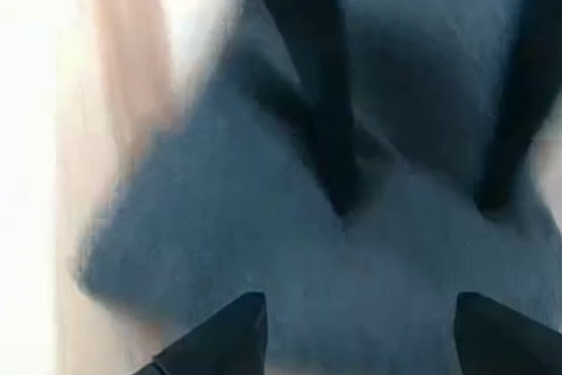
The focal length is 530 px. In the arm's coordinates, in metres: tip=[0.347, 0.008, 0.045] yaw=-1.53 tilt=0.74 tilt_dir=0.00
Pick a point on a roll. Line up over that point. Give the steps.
Roll: pixel (336, 260)
Spot straight below the gripper: (349, 355)
Error right in the picture: about -0.004 m
Error up in the picture: about 0.027 m
Picture right, in the arm's axes = (cos(yaw), sin(yaw)) = (cos(-1.53), sin(-1.53)) = (0.041, -0.999)
Picture up, in the arm's axes = (-sin(yaw), cos(yaw)) = (0.999, 0.041)
Move = error right * picture right + error up * picture up = -0.004 * (0.041, -0.999) + 0.027 * (0.999, 0.041) = (0.027, 0.005) m
New position = tip + move = (0.347, 0.008) + (0.027, 0.005) = (0.374, 0.013) m
Length of the move = sqrt(0.027^2 + 0.005^2) = 0.027 m
Lined up before the move (within 0.02 m)? 0.027 >= 0.02, so no
